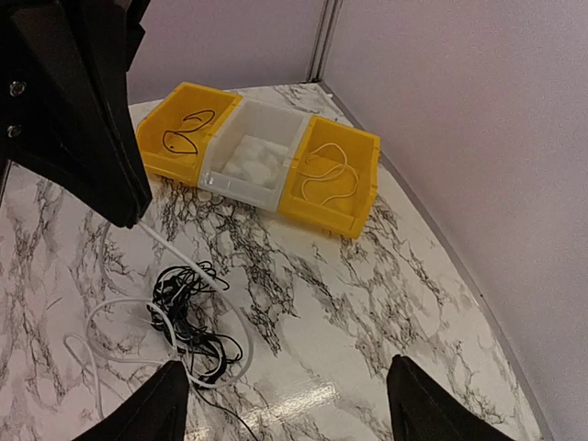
Estimate the real-world distance between the surface at (474, 109) and the surface at (69, 374). -> 64.4 cm.
Estimate the real-world distance between the surface at (376, 159) and the surface at (140, 377). -> 43.6 cm.
Estimate the real-world distance between the surface at (321, 280) and the surface at (368, 67). -> 45.2 cm.
I need to know if the surface at (364, 190) is closer than 90 cm to the camera. -> Yep.
Pick the farther one: the surface at (321, 280) or the surface at (69, 374). -> The surface at (321, 280).
Which one is closer up, the surface at (474, 109) or the surface at (140, 377)? -> The surface at (140, 377).
